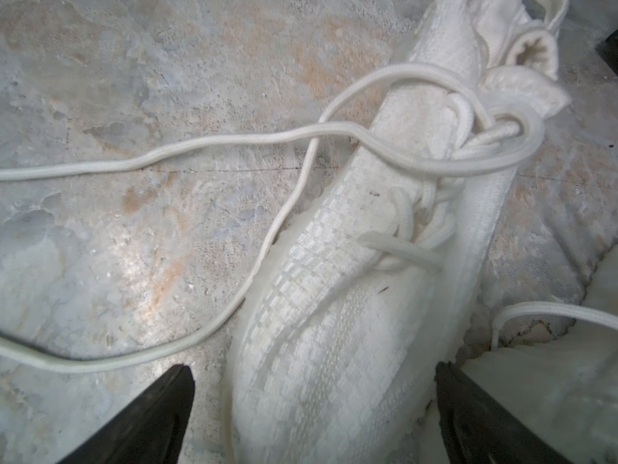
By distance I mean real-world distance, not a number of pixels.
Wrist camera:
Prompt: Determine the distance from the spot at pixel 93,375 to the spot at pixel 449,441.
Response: approximately 5.6 in

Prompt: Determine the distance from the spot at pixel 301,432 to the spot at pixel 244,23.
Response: approximately 8.0 in

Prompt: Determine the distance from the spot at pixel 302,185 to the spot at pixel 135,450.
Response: approximately 4.6 in

